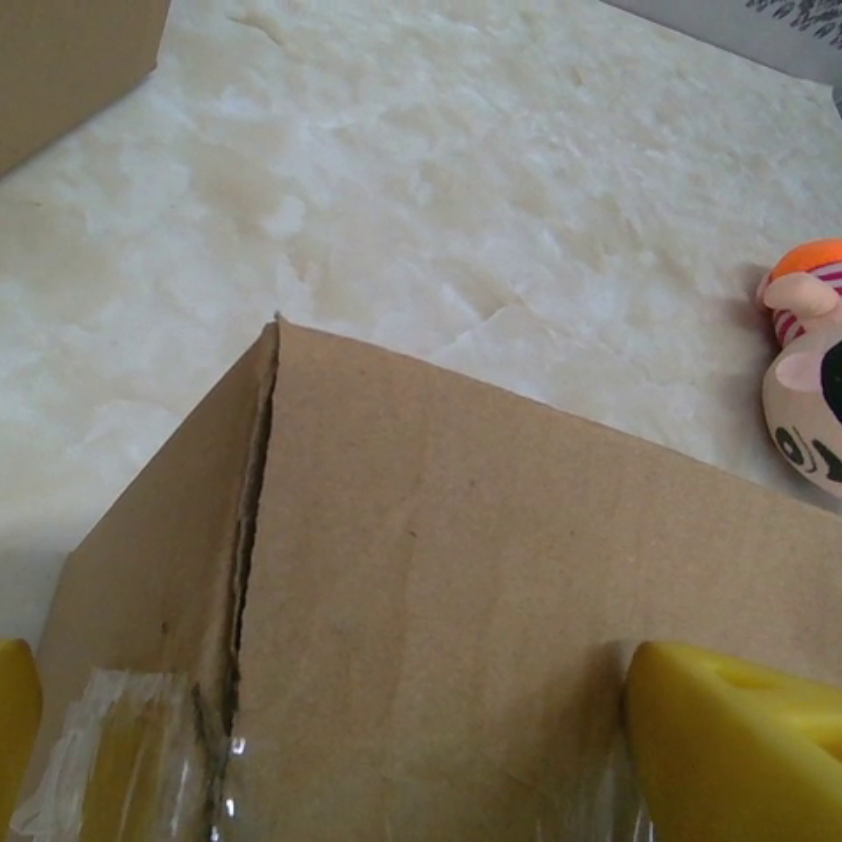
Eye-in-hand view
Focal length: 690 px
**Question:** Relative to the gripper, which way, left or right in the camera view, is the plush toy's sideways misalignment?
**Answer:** right

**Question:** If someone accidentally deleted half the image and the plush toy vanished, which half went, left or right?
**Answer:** right

